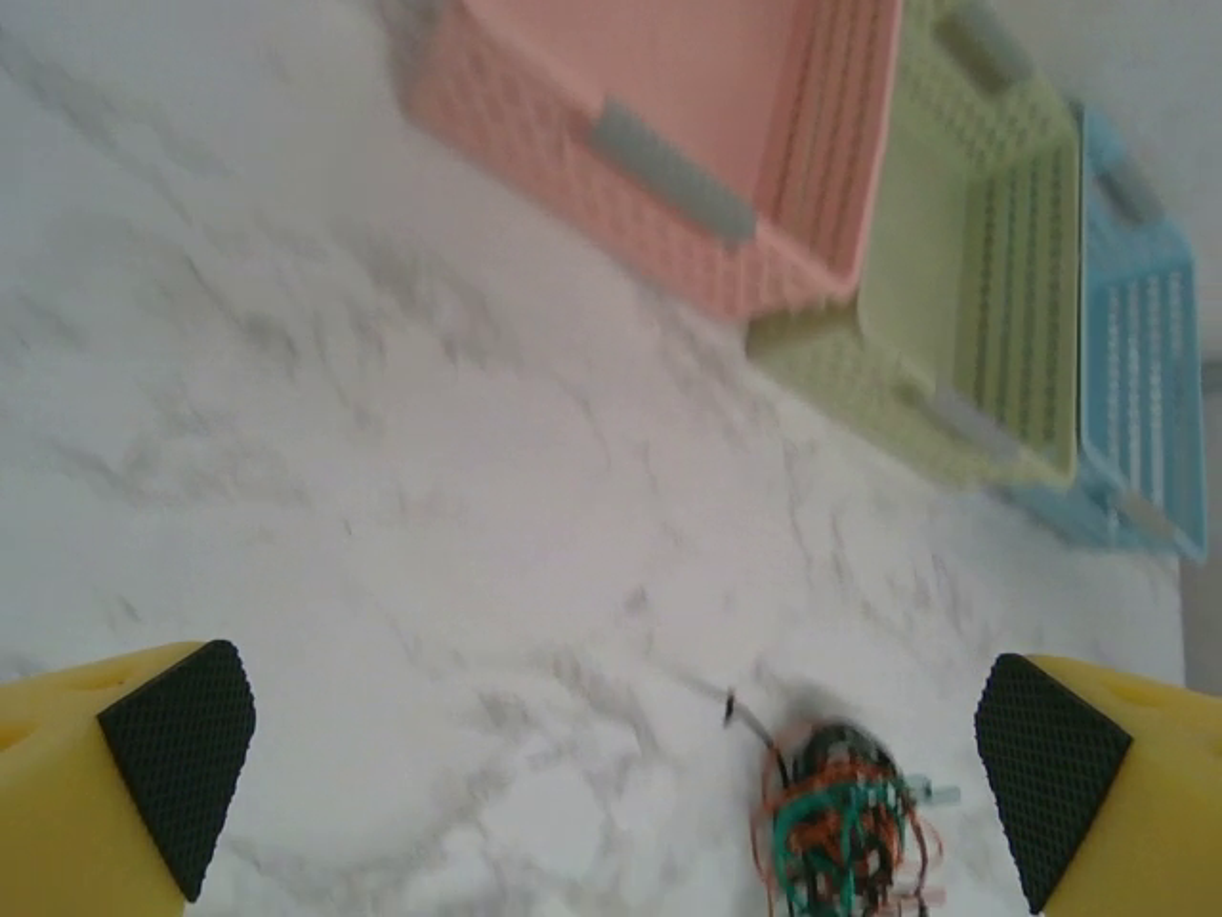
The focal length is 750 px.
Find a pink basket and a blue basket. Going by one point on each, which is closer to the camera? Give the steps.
Pink basket: pixel (707, 134), depth ≈ 41.5 cm
Blue basket: pixel (1135, 497), depth ≈ 48.1 cm
Compare the depths: 41.5 < 48.1
Closer to the camera: pink basket
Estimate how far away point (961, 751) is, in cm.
46.9
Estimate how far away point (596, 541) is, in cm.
33.6
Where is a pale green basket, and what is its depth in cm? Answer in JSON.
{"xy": [999, 132], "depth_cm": 54.5}
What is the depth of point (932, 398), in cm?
36.9
